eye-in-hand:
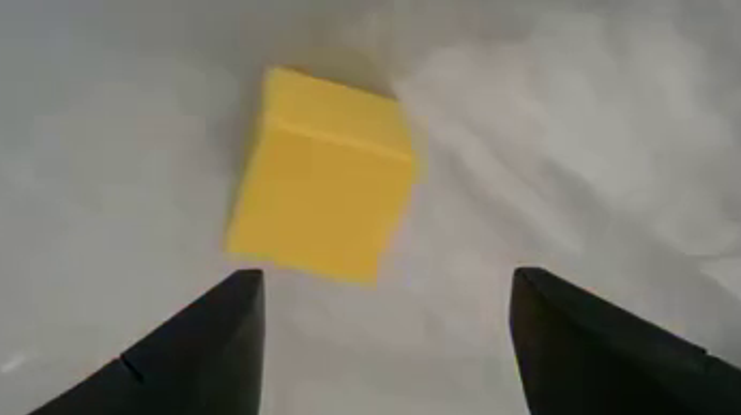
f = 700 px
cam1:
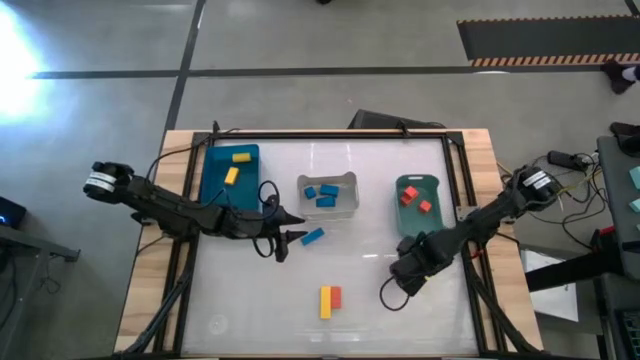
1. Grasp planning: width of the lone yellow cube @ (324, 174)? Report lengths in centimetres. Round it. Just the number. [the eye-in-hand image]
3
